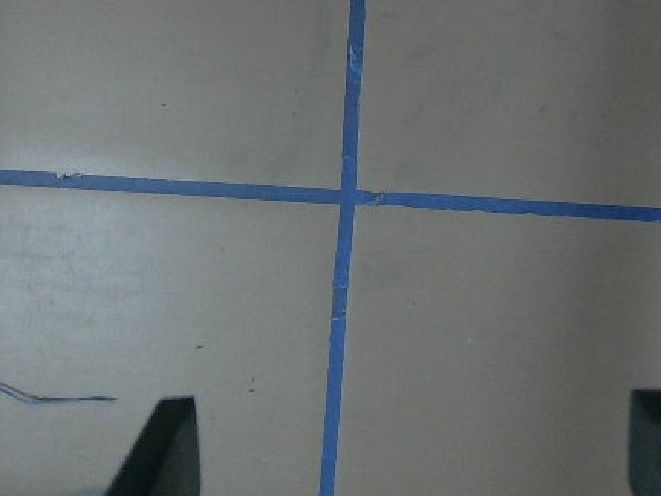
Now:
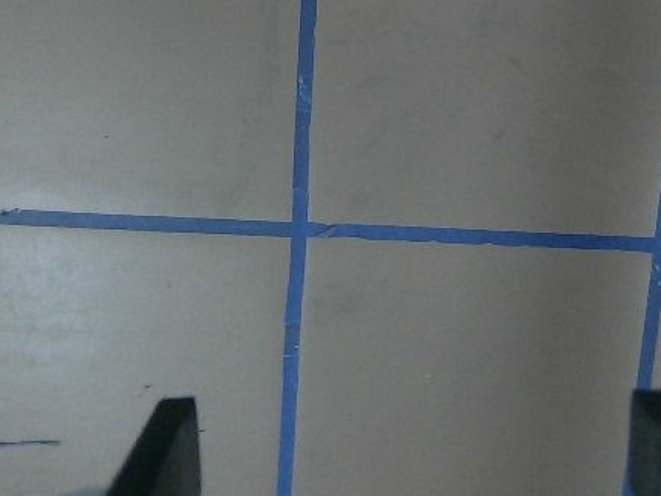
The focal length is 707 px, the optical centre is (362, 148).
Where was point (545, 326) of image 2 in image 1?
[584, 295]
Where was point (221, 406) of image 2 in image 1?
[269, 367]
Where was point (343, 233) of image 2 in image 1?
[389, 201]
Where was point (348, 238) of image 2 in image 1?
[394, 206]
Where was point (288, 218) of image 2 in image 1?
[337, 185]
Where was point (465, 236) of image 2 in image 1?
[508, 206]
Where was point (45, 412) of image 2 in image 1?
[100, 370]
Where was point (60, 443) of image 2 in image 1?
[116, 400]
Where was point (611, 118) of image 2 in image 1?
[652, 92]
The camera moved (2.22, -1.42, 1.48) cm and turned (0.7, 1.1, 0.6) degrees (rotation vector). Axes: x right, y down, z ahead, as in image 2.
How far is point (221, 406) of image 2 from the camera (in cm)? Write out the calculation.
In image 1: (269, 367)
Lens distortion: small
Corrected for the turn = (269, 367) rotated by (-0.7, -1.1, -0.6) degrees = (257, 378)
Disparity in x = 257 − 221 = 36 px
Pixels from centre = 257 − 362 = -105 px
Depth = (focal length × move right − pixels from centre × move ahead) / disparity = (707 × 2.22 − (-105) × 1.48) / 36 = (1569.54 − (-155.4)) / 36 = 1724.94 / 36 = 47.9 cm
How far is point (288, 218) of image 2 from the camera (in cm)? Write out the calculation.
In image 1: (337, 185)
Lens distortion: small
Corrected for the turn = (337, 185) rotated by (-0.7, -1.1, -0.6) degrees = (324, 194)
Disparity in x = 324 − 288 = 36 px
Pixels from centre = 324 − 362 = -38 px
Depth = (focal length × move right − pixels from centre × move ahead) / disparity = (707 × 2.22 − (-38) × 1.48) / 36 = (1569.54 − (-56.24)) / 36 = 1625.78 / 36 = 45.2 cm
